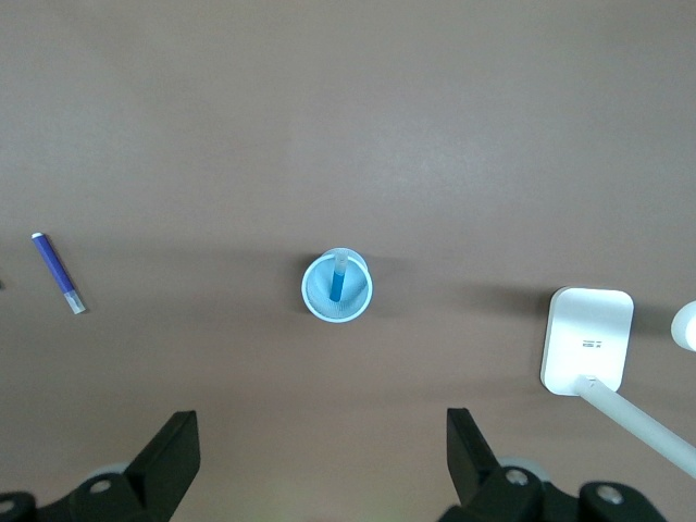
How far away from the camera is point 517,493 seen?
3.83 inches

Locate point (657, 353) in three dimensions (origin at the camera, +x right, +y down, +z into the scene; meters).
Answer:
(0.469, 0.140, 0.637)

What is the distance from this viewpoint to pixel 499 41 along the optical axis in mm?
570

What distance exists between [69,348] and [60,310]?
62 millimetres

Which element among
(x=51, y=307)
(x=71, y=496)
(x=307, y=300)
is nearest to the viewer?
(x=71, y=496)

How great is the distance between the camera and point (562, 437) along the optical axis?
0.66 meters

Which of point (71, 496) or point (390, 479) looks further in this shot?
point (390, 479)

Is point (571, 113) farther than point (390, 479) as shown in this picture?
No

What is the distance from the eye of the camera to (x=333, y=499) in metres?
0.69

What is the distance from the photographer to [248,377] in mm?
654

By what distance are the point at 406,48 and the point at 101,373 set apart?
66.8 centimetres

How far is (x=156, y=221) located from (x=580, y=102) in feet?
2.06

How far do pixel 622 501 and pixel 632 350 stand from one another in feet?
2.18

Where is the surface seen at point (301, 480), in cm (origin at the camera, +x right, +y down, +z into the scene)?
(-7.9, 35.4, 68.1)

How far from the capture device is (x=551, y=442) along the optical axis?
66.3 cm

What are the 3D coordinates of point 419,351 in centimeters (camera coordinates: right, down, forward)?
(10.5, 13.6, 64.3)

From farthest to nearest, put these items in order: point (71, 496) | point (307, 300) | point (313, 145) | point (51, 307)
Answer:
1. point (51, 307)
2. point (313, 145)
3. point (307, 300)
4. point (71, 496)

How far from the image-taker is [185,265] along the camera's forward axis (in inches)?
24.72

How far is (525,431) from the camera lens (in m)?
0.66

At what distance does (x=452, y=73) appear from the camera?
22.76 inches

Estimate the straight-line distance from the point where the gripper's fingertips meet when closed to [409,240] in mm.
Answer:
472

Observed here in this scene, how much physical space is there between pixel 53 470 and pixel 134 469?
76.9cm

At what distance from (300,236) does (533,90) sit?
38.5cm

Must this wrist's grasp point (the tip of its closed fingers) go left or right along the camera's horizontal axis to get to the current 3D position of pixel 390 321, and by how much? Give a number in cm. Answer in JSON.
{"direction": "right", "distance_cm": 7.2}

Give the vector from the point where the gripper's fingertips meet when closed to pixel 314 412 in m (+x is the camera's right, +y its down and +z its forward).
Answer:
(-0.045, 0.177, 0.498)

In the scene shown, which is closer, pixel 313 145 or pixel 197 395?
pixel 313 145

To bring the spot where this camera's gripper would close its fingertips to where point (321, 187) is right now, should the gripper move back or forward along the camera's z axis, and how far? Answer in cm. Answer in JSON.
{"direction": "forward", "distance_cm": 44.2}
